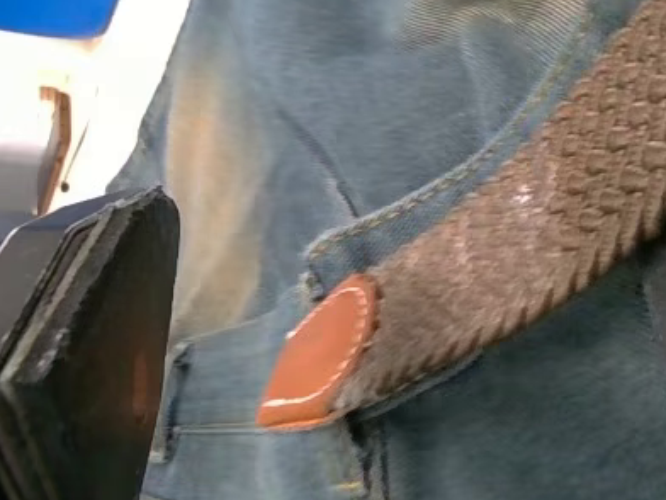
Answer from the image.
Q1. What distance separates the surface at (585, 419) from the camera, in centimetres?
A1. 10.7 centimetres.

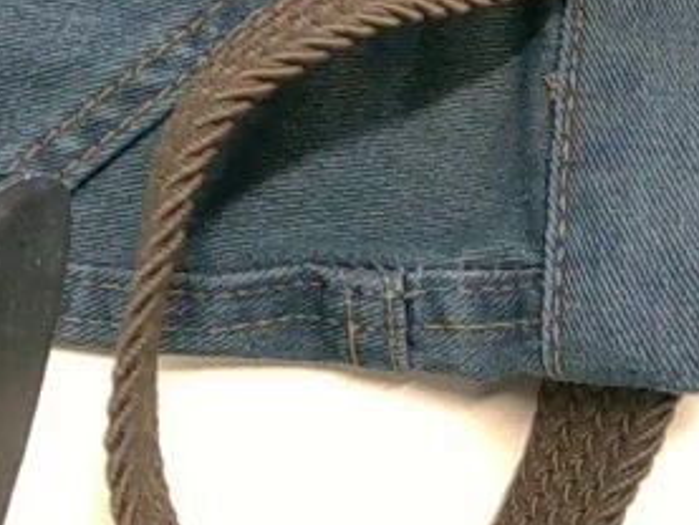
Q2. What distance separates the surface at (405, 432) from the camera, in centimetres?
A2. 18.3 centimetres.

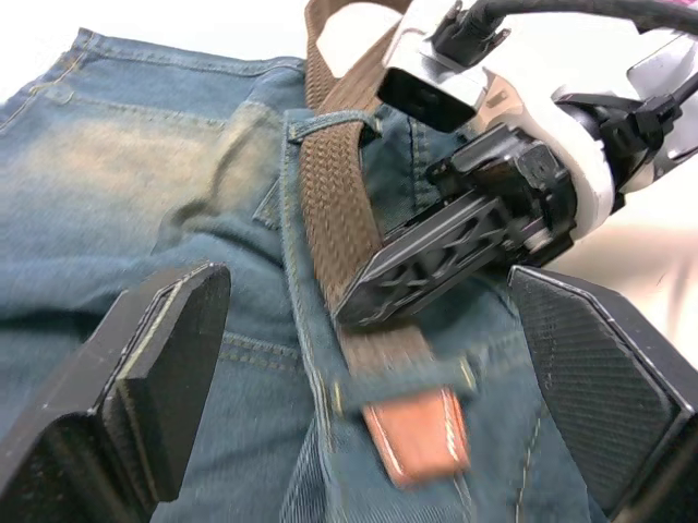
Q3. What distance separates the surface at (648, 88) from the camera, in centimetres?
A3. 17.6 centimetres.

